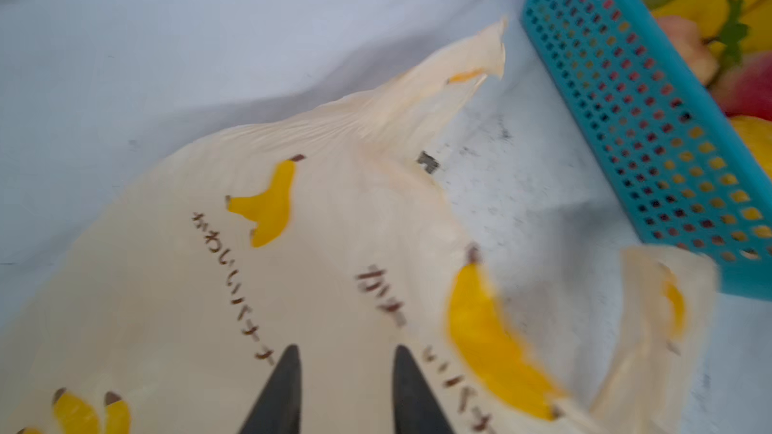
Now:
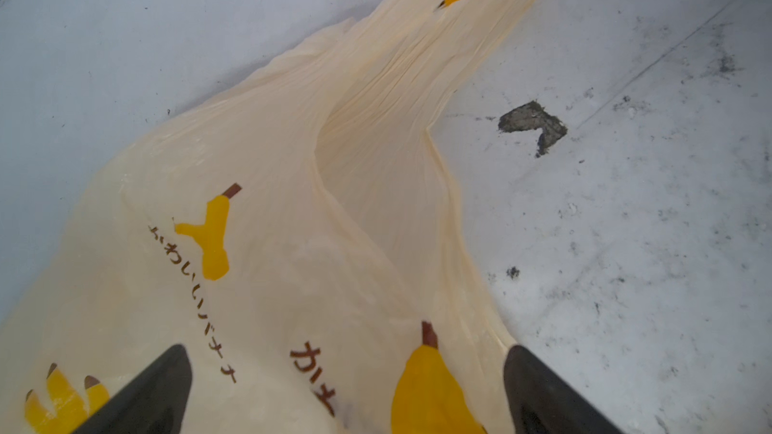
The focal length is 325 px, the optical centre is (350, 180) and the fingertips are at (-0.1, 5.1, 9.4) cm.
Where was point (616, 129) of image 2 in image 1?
[463, 164]
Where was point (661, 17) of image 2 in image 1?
[475, 108]
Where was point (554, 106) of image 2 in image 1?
[431, 150]
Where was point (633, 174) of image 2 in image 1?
[474, 189]
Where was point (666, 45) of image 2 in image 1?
[479, 122]
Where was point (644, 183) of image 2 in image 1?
[480, 194]
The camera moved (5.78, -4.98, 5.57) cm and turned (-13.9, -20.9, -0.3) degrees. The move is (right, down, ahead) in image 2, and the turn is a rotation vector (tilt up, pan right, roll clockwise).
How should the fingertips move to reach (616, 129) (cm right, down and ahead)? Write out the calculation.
Same point in image 1: (463, 164)
Lens distortion: small
Corrected for the turn = (463, 164) rotated by (13.9, 20.9, 0.3) degrees = (635, 68)
Disparity in y = 68 - 129 = -61 px
Pixels from centre = 68 - 180 = -112 px
Depth = (focal length * move down - pixels from centre * move ahead) / disparity = (325 * (-4.98) - (-112) * 5.57) / (-61) = (-1618.5 - (-623.84)) / (-61) = -994.66 / (-61) = 16.3 cm
Right of the camera ≈ 13.4 cm
Down from the camera ≈ -2.4 cm
Offset = (right, down, depth) - fingertips = (13.4, -2.4, 16.3) - (-0.1, 5.1, 9.4) = (13.5, -7.5, 6.9) cm
Is that point where the fingertips would close? no
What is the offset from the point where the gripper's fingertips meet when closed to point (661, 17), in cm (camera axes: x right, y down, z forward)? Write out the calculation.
Same point in image 1: (475, 108)
Lens distortion: small
Corrected for the turn = (475, 108) rotated by (13.9, 20.9, 0.3) degrees = (669, -15)
Disparity in y = -15 - 17 = -32 px
Pixels from centre = -15 - 180 = -195 px
Depth = (focal length * move down - pixels from centre * move ahead) / disparity = (325 * (-4.98) - (-195) * 5.57) / (-32) = (-1618.5 - (-1086.15)) / (-32) = -532.35 / (-32) = 16.6 cm
Right of the camera ≈ 15.9 cm
Down from the camera ≈ -7.8 cm
Offset = (right, down, depth) - fingertips = (15.9, -7.8, 16.6) - (-0.1, 5.1, 9.4) = (16.0, -12.9, 7.2) cm
Is that point where the fingertips would close? no
